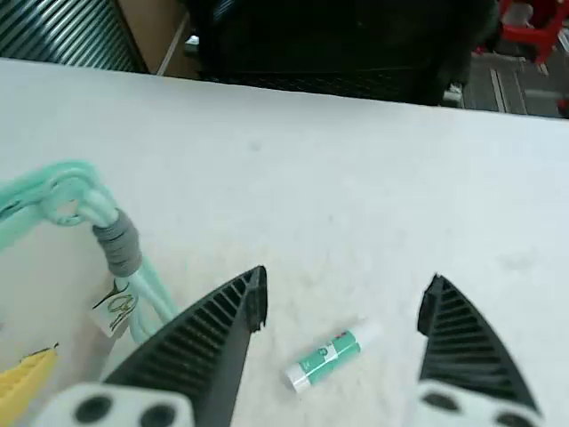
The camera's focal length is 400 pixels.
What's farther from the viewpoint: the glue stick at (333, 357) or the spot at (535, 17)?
The spot at (535, 17).

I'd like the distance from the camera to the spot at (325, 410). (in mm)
298mm.

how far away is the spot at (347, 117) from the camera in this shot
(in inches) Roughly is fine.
18in.

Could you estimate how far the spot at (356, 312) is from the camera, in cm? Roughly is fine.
34cm.

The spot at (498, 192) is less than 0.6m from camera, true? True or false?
True.

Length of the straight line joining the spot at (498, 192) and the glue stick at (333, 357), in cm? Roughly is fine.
24cm.

